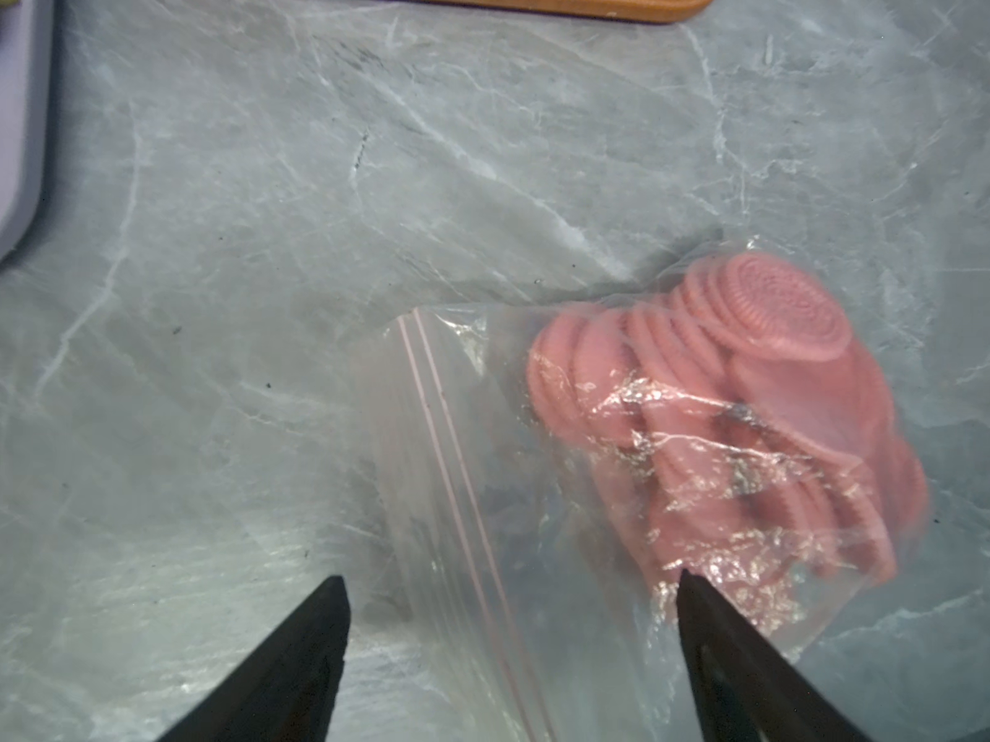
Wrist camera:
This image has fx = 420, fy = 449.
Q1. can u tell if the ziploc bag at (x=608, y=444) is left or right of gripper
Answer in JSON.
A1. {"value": "right"}

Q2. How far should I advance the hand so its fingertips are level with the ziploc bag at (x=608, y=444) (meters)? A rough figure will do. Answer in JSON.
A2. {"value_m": 0.04}

